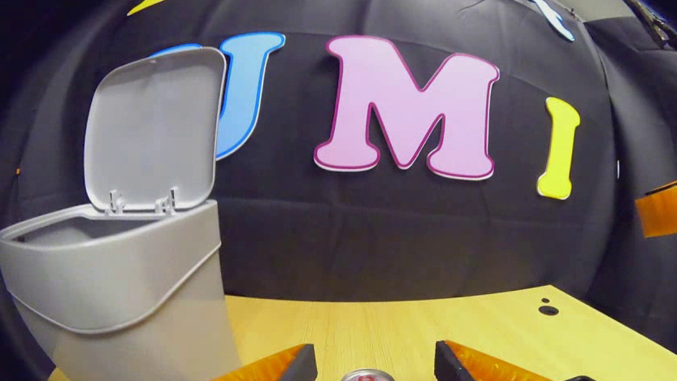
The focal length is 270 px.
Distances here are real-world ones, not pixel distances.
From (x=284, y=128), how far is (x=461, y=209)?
0.39m

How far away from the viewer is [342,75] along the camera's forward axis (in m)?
0.44

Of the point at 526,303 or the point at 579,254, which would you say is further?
the point at 579,254

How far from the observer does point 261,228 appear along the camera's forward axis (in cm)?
48.4

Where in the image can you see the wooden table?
[423, 320]

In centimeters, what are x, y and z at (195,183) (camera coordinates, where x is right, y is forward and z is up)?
(-15.5, 25.1, 1.4)

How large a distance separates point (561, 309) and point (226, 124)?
0.89m

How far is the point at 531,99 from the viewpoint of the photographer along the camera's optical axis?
45.2cm

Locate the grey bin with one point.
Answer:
[114, 287]

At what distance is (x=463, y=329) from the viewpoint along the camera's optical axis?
40.0 centimetres

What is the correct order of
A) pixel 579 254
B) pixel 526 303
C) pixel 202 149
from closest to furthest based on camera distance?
pixel 202 149 < pixel 526 303 < pixel 579 254

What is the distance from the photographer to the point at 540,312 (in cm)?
40.8

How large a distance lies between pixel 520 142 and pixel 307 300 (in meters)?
0.62

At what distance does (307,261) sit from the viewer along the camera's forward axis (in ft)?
1.66

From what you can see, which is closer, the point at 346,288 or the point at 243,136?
the point at 243,136

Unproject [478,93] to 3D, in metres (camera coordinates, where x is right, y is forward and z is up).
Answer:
(0.271, 0.444, 0.238)

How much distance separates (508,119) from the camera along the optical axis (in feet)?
1.49

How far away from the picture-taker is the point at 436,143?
466mm

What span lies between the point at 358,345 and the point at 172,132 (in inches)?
18.07
